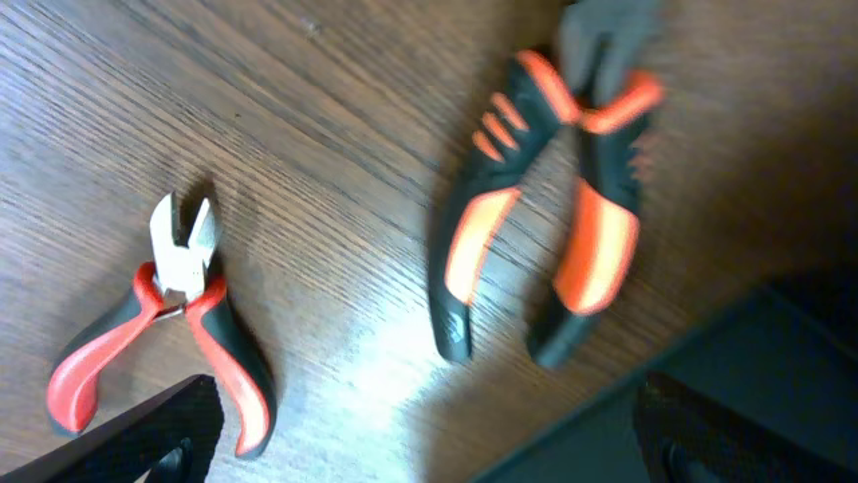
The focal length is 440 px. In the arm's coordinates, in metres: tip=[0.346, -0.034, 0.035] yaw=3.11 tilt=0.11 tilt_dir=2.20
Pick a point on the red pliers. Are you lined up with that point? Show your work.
Red pliers: at (177, 273)
Going straight down, the gripper lands at: (416, 266)
Gap right in the picture ≈ -0.067 m
Gap up in the picture ≈ 0.007 m
Picture right, in the arm's axes = (cos(yaw), sin(yaw)) = (cos(3.11), sin(3.11)) = (-1.000, 0.032)
Picture up, in the arm's axes = (-sin(yaw), cos(yaw)) = (-0.032, -1.000)
Move = gap right × picture right + gap up × picture up = -0.067 × (-1.000, 0.032) + 0.007 × (-0.032, -1.000) = (0.067, -0.009) m
Target = tip + move = (0.346, -0.034) + (0.067, -0.009) = (0.413, -0.043) m
Distance to move = √(0.067² + (-0.009)²) = 0.068 m
Lined up (within 0.02 m)? 0.068 ≥ 0.02, so no
